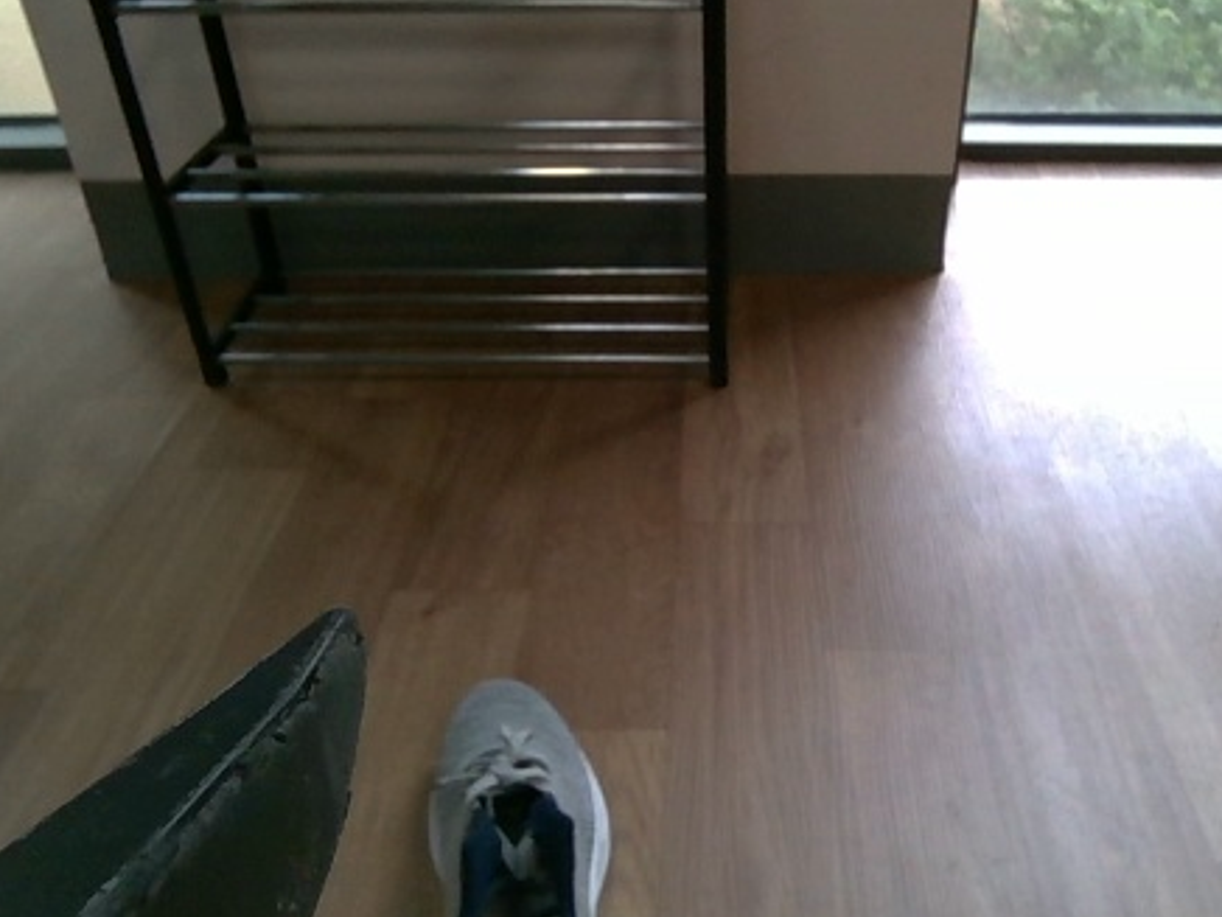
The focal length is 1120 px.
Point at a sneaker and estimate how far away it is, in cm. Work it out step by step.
Position in the image: (517, 820)
Endpoints: (439, 873), (607, 869)
Apparent size = sqrt((607 - 439)^2 + (873 - 869)^2) = 168 px
True size ≈ 8.9 cm
Distance = focal length * true size / apparent size = 1120 * 8.9 / 168 = 59.3 cm
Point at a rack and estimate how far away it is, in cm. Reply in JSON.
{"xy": [634, 332], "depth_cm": 113.5}
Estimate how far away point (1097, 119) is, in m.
1.550
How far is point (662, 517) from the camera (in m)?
0.885
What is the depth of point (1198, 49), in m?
1.515
